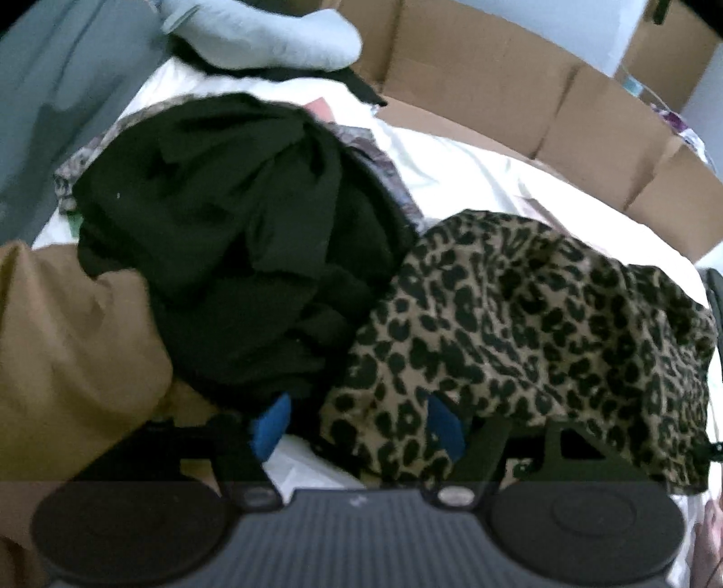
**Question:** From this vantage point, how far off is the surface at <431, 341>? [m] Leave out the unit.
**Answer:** 0.197

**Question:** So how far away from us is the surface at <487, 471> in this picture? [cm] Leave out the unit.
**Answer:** 6.7

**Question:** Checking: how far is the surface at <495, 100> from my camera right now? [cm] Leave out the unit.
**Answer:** 41.5

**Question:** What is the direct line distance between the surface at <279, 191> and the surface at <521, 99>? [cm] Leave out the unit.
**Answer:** 44.2

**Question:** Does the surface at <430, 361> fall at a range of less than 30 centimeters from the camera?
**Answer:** yes

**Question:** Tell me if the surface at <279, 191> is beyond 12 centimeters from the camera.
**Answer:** yes

